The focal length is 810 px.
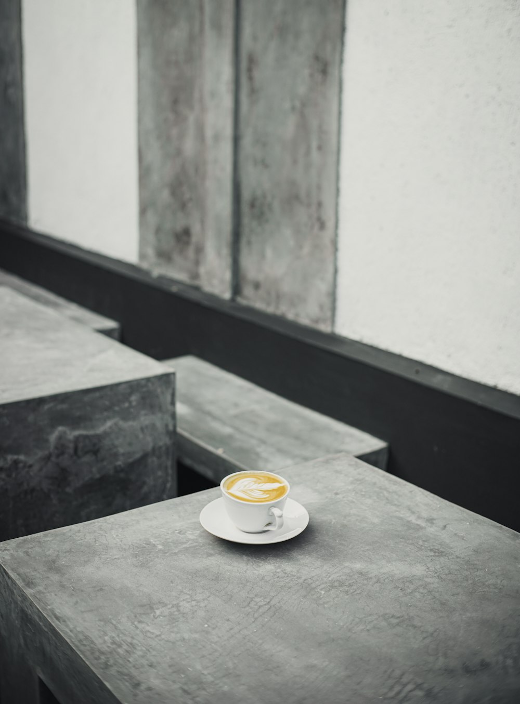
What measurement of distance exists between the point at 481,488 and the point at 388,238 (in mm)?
871

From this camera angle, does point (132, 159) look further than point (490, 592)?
Yes

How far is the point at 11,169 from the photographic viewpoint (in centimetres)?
527

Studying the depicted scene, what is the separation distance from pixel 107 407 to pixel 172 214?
1.73 meters

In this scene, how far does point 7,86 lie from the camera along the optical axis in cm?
516

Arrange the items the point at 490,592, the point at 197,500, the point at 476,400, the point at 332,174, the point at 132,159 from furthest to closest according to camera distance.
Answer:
1. the point at 132,159
2. the point at 332,174
3. the point at 476,400
4. the point at 197,500
5. the point at 490,592

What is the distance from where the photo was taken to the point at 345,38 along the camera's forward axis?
2.75 metres

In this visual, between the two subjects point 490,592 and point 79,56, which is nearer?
point 490,592

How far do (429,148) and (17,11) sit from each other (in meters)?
3.47

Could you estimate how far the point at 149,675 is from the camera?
114 centimetres

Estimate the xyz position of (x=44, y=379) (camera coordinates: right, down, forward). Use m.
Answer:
(-0.58, 0.07, 2.19)

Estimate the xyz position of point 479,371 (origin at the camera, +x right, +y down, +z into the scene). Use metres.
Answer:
(0.67, 0.06, 2.46)

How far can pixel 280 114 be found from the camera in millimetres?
3055

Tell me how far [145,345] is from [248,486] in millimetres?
2522

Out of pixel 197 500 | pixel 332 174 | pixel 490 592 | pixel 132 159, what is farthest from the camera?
pixel 132 159

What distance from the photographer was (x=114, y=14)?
158 inches

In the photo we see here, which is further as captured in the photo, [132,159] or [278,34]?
[132,159]

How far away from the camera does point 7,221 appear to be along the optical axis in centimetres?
534

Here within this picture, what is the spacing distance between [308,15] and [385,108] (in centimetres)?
51

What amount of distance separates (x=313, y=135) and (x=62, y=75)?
2.25 m

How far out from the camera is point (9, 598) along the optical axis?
1.38m

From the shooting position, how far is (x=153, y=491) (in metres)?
2.39

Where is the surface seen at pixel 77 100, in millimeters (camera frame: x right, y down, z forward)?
(-1001, -1385, 4445)
